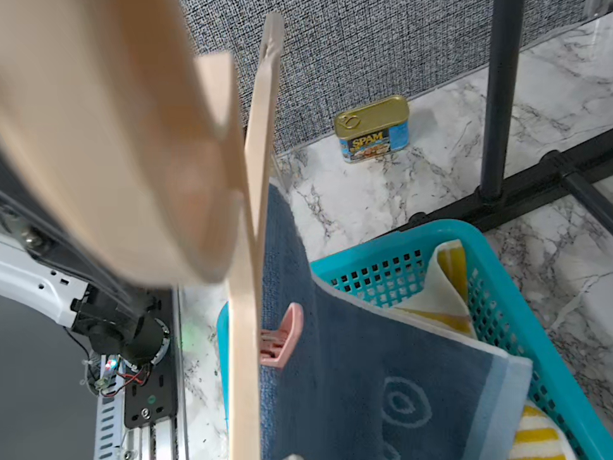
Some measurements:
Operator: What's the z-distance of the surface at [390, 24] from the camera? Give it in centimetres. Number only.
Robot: 69.4
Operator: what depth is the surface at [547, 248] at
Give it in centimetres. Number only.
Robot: 50.7
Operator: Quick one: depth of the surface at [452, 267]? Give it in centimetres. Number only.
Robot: 42.6
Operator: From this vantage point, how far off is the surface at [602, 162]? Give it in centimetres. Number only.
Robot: 52.5
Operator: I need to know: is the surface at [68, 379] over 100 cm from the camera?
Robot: no
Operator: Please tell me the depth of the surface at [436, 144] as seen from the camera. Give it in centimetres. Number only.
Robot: 64.3
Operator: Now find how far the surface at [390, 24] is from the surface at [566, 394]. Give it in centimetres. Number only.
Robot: 54.6
